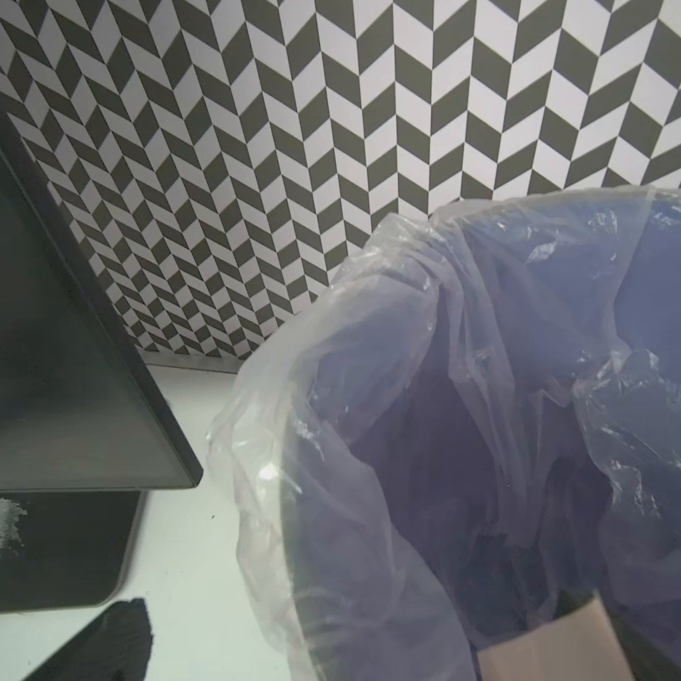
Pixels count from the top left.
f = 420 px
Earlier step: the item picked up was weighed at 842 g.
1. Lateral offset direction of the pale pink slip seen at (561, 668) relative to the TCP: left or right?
right
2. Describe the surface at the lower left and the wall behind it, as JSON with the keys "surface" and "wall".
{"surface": "white tabletop", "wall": "dark grey and white chevron pattern"}
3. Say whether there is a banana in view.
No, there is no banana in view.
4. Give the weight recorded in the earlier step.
842 g
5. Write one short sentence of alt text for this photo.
A bin lined with a clear plastic bag stands beside a dark screen in front of a patterned wall.
